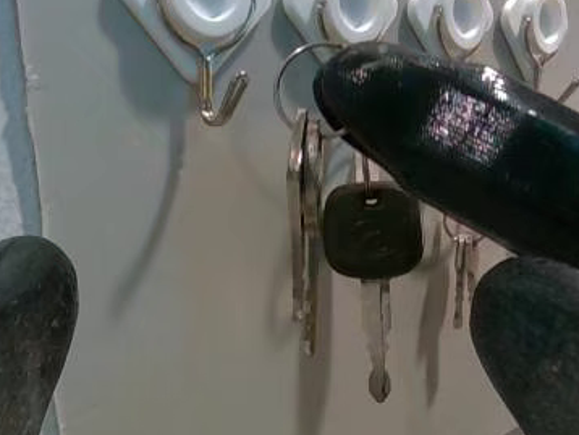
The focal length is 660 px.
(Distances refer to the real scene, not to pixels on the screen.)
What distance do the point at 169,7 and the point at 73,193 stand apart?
0.192ft

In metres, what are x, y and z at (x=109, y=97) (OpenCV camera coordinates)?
(-0.051, -0.034, 0.182)

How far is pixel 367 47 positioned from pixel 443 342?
7.38 inches

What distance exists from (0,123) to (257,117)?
8.2 cm

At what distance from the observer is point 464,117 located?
5.53 inches

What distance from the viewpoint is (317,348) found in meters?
0.249

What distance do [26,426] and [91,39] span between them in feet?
0.407

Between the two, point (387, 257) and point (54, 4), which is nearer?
point (54, 4)

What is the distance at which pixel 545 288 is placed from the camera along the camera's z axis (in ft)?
0.296

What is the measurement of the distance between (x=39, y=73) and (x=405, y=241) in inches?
5.24

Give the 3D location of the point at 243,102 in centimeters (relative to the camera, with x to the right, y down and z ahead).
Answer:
(-1.5, -3.7, 21.2)

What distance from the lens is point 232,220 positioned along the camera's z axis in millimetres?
215

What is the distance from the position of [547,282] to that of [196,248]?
133 mm

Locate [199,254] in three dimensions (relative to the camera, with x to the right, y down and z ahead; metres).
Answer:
(-0.029, 0.012, 0.209)

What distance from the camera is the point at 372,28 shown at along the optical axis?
0.764 feet

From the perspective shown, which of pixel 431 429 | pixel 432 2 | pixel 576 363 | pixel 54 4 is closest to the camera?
pixel 576 363

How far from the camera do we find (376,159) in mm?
152

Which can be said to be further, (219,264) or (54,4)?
(219,264)

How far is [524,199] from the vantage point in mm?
139

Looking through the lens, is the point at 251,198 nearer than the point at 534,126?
No

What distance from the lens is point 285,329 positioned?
9.33 inches

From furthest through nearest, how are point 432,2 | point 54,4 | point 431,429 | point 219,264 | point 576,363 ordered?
point 431,429, point 432,2, point 219,264, point 54,4, point 576,363

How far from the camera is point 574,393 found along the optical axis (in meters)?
0.080
